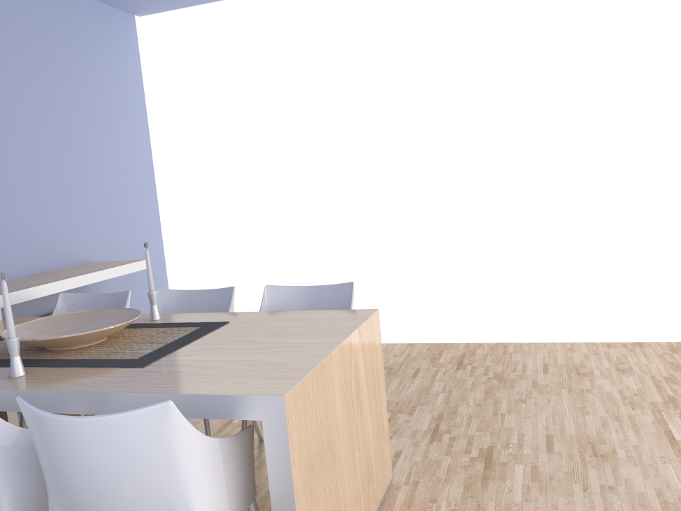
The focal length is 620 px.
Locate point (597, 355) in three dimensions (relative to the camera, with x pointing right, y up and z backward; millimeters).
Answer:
(1638, -638, -3955)

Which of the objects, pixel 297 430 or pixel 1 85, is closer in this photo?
pixel 297 430

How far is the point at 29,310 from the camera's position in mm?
3768

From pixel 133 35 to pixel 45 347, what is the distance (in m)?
3.36

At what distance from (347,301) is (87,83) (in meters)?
2.79

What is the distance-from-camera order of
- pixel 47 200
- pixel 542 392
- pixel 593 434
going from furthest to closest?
pixel 47 200 → pixel 542 392 → pixel 593 434

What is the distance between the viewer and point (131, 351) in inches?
84.9

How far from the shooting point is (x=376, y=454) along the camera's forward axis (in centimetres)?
236

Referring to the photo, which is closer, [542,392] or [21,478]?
[21,478]

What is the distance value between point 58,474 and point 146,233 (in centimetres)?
363

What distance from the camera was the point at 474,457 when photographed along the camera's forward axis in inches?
106

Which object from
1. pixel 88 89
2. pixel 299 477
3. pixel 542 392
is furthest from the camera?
pixel 88 89

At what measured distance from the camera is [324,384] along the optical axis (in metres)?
1.84

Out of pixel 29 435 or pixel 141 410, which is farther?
pixel 29 435

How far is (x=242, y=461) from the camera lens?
166 centimetres

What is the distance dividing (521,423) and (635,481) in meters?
0.68

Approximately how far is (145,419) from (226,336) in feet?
2.92

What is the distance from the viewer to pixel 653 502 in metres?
2.22

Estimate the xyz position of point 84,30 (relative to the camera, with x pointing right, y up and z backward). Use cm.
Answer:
(-180, 158, -436)

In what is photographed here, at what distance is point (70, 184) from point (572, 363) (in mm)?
3457

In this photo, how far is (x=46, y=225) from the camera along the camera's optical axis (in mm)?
3934

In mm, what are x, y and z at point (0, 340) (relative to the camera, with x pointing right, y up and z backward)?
(-1387, -348, -2521)

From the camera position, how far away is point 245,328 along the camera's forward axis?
237 centimetres
